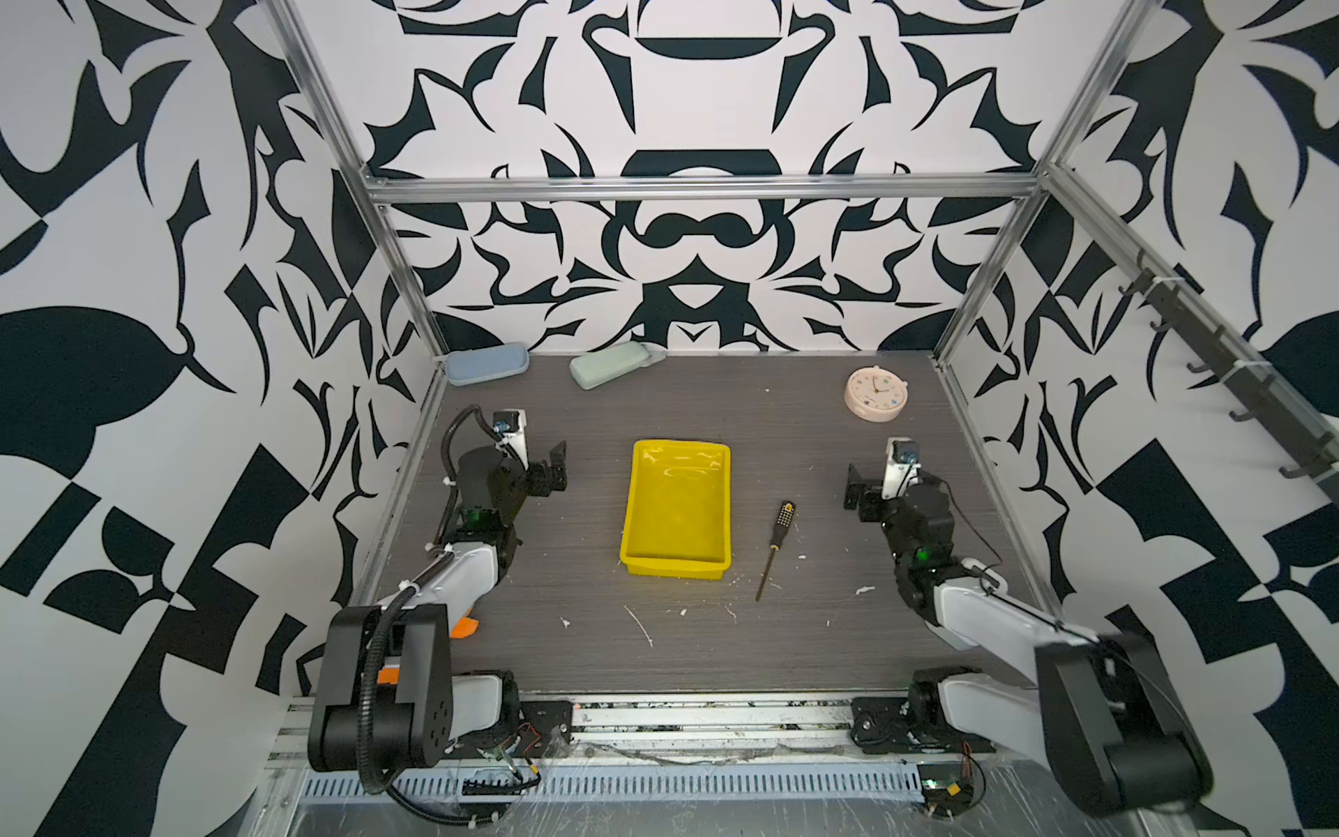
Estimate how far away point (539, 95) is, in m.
0.841
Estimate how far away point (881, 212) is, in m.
1.011
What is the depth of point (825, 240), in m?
1.061
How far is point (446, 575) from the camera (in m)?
0.547
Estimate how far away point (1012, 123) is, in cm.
89.2
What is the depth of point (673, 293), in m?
1.158
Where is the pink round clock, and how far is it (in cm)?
(877, 393), 112.9 cm
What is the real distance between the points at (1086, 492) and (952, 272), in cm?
50.7
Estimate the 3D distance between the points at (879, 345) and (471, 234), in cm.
94.2
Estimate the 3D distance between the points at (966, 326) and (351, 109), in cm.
126.2
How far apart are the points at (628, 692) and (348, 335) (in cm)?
76.4
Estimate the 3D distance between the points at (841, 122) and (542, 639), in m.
0.984
